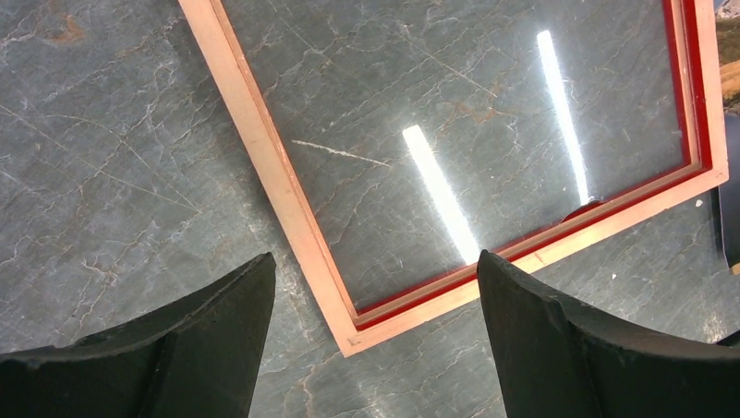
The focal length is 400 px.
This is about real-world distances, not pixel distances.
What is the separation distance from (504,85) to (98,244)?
28.7 cm

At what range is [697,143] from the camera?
1.011ft

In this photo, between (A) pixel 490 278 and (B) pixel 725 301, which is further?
(B) pixel 725 301

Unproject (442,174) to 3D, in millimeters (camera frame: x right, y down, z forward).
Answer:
(51, -24, 284)

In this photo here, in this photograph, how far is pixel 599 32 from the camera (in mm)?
284

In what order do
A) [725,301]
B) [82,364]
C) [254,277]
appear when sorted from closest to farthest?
[82,364] < [254,277] < [725,301]

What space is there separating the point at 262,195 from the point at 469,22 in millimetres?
179

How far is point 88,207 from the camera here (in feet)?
0.808

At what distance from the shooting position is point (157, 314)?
91 mm

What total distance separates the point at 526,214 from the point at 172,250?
0.252 meters

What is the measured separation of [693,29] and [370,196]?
26.3cm

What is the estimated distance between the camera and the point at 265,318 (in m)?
0.137

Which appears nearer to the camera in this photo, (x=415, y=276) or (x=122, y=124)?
(x=122, y=124)

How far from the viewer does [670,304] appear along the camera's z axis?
35.1 centimetres

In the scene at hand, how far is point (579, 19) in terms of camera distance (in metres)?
0.279

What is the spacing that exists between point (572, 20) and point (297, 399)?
1.119 ft

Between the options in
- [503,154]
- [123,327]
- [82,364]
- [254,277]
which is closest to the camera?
[82,364]

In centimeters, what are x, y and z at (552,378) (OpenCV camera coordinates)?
(4.0, 3.7, 8.5)

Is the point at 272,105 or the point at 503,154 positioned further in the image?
the point at 503,154

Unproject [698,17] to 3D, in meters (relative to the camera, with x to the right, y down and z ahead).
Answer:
(0.233, -0.136, 0.275)

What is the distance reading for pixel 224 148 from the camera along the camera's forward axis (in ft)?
0.832

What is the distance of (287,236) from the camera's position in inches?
9.94

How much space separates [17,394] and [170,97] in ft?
0.743
